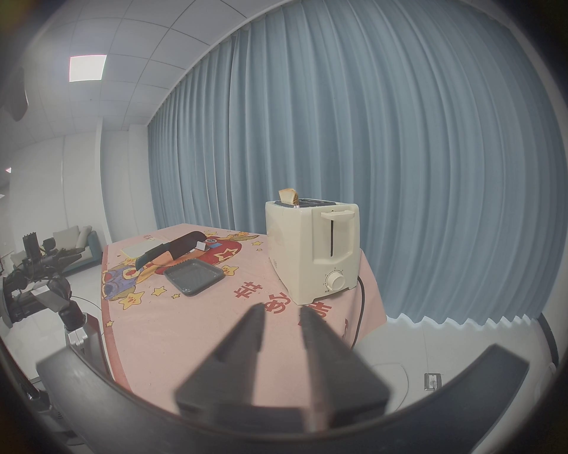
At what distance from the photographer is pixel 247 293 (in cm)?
27.7

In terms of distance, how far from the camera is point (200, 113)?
4.728 feet

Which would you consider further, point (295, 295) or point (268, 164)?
point (268, 164)

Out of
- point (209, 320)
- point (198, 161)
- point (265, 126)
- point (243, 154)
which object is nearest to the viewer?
point (209, 320)

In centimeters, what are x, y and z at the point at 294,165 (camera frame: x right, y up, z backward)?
(7.4, 42.4, -102.6)

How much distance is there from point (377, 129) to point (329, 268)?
979 mm

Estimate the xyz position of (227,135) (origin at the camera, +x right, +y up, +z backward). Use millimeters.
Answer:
(-532, 864, -1277)

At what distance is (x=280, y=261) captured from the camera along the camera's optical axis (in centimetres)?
29.8

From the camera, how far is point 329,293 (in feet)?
0.808

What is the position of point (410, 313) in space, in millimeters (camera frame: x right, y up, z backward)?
(956, -655, -849)

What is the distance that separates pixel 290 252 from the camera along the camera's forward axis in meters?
0.251

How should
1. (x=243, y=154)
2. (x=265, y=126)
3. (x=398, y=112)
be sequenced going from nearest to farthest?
(x=398, y=112) < (x=265, y=126) < (x=243, y=154)

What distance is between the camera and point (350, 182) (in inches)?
35.08

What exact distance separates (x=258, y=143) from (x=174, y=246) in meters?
1.088

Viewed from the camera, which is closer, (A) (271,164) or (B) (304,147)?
(B) (304,147)

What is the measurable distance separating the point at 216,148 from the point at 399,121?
61.37 inches

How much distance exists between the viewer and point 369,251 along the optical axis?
38.06 inches

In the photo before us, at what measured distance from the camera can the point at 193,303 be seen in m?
0.245

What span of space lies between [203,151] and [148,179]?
2673 millimetres

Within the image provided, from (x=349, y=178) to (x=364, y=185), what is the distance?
10.4 cm

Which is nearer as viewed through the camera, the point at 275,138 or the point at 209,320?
the point at 209,320

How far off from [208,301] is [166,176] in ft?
9.438

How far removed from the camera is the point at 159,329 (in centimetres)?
17.4
